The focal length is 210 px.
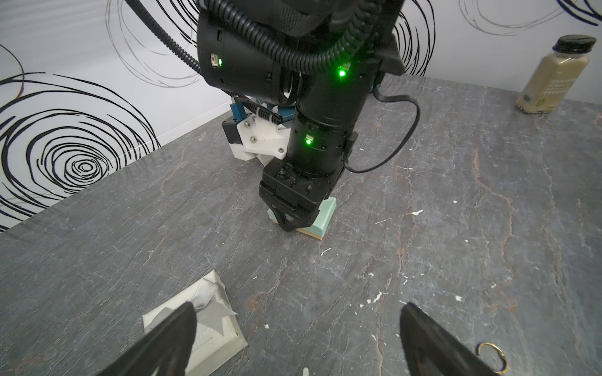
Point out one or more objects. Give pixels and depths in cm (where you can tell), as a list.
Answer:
- flat white box (221, 331): 18.6 cm
- lift-off lid box (325, 212): 27.0 cm
- thin gold-looking ring (491, 357)

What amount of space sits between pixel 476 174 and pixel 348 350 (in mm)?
298

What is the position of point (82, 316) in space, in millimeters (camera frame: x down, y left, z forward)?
(143, 261, 253)

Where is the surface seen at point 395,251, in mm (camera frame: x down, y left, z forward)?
(70, -117, 255)

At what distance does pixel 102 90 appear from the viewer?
427 millimetres

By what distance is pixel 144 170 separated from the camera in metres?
0.440

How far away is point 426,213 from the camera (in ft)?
0.930

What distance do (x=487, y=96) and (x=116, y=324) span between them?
2.387ft

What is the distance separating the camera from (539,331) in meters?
0.188

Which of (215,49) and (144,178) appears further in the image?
(144,178)

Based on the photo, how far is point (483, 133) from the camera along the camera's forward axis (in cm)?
37.6

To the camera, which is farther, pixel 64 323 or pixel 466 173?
pixel 466 173

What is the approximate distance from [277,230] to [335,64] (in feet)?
0.703

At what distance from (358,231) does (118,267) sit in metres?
0.333

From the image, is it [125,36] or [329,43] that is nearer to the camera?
[329,43]

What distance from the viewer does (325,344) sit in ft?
0.666

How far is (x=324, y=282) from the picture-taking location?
0.793 ft

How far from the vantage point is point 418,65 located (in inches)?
23.63
